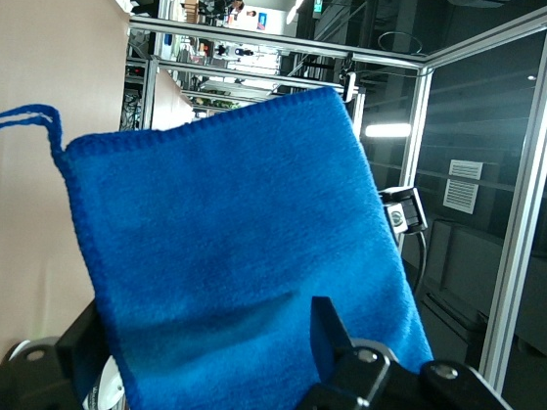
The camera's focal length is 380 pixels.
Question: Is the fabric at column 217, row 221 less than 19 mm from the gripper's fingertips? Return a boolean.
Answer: False

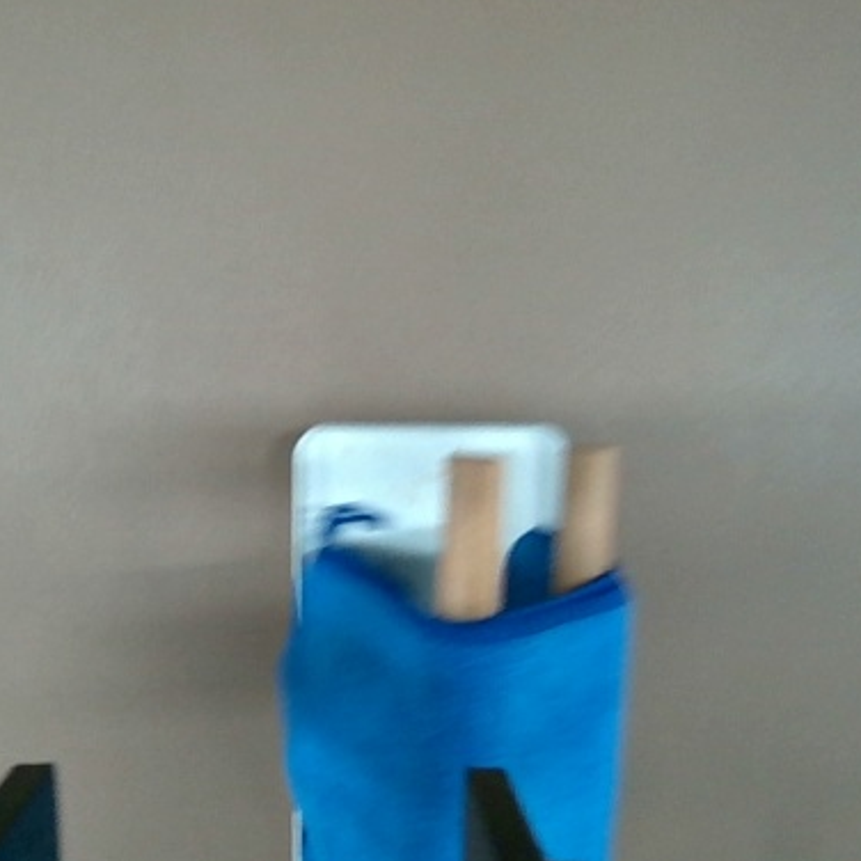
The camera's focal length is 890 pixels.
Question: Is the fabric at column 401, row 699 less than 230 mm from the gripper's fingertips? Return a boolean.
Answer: True

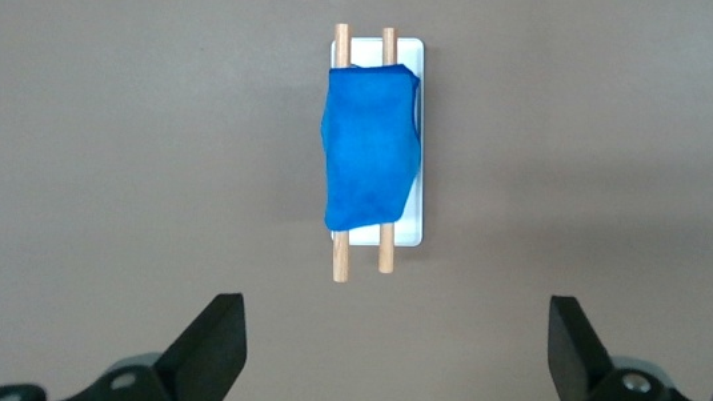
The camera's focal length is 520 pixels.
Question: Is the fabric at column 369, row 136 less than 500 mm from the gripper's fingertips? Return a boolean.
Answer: True

